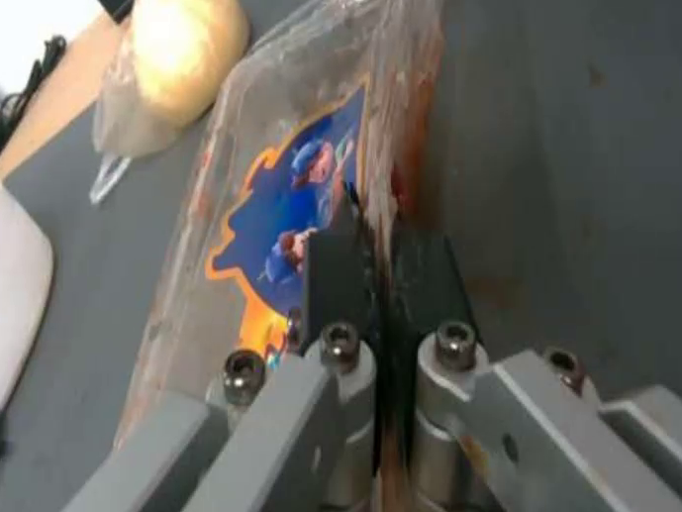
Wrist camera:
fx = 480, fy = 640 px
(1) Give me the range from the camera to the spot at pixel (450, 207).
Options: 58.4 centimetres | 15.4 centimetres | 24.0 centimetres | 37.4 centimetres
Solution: 15.4 centimetres
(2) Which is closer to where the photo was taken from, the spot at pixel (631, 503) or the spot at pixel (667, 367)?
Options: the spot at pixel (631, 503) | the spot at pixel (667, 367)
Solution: the spot at pixel (631, 503)
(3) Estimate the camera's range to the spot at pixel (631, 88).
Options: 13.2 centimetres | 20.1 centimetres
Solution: 13.2 centimetres
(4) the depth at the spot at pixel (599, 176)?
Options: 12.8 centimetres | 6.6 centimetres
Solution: 12.8 centimetres
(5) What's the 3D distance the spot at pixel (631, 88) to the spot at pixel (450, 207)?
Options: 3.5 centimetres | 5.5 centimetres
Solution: 5.5 centimetres
